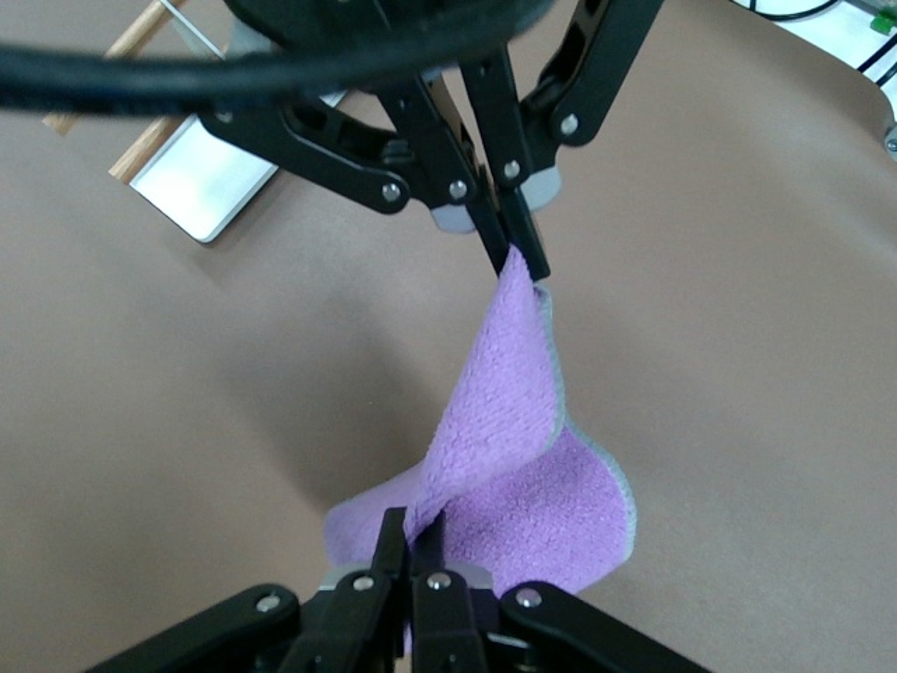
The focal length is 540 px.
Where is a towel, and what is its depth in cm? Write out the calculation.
Pixel: (519, 449)
Endpoints: (442, 417), (633, 548)
Size in the image = √((633 − 442)² + (548 − 417)²) = 232 px
True size ≈ 6.7 cm
Depth = focal length × true size ÷ size in the image = 540 × 6.7 ÷ 232 = 15.6 cm
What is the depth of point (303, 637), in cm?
9.3
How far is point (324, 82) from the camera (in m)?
0.091
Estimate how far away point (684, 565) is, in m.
0.402
